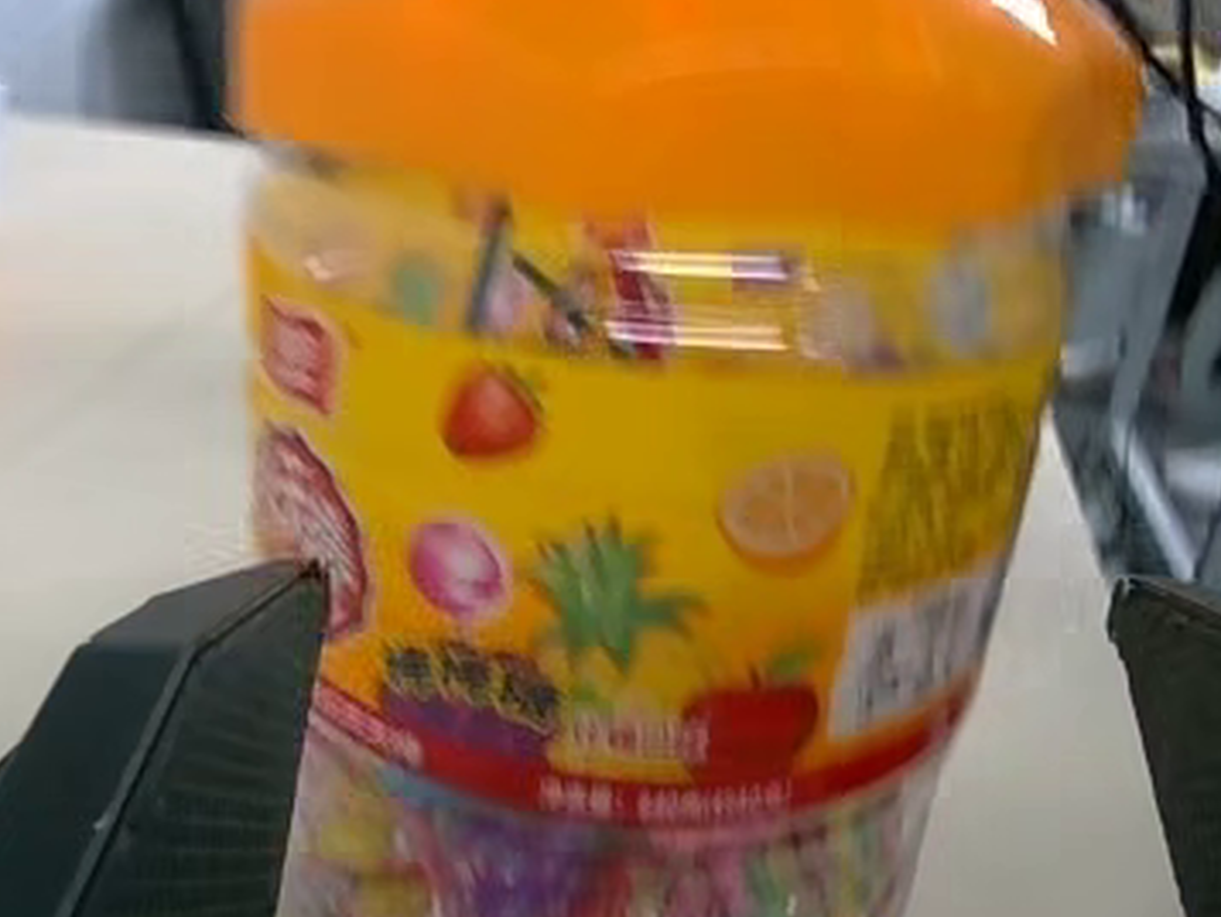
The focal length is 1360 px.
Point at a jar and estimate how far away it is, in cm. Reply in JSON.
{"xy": [675, 388], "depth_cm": 15.0}
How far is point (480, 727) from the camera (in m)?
0.17
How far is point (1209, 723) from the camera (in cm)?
8.9
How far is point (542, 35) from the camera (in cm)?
14.0
